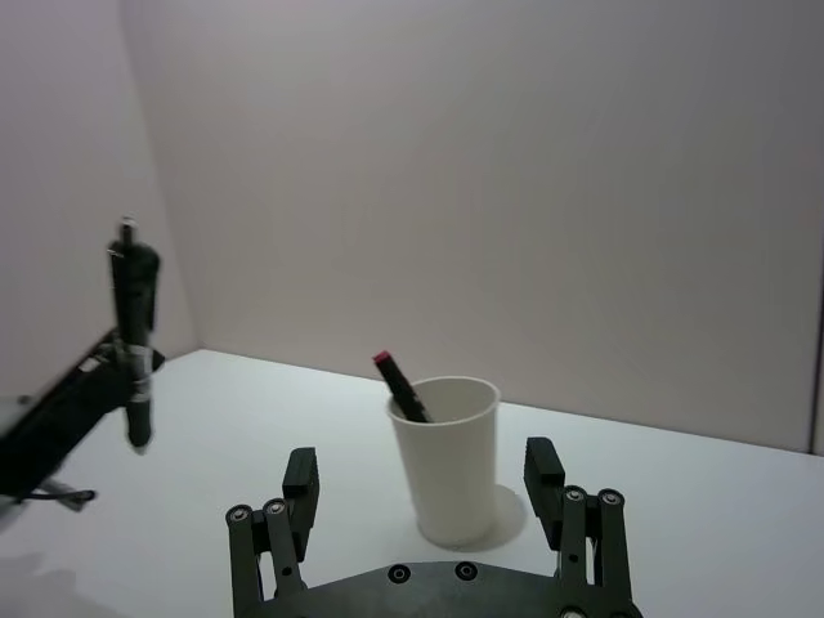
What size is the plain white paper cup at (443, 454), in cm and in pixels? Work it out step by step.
True size ≈ 13.1 cm
Opposite edges: (443, 377), (443, 545)
Size in the image = 545 - 377 = 168 px
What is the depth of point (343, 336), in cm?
74.5
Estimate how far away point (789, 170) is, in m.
0.404
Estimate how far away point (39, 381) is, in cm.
75.8
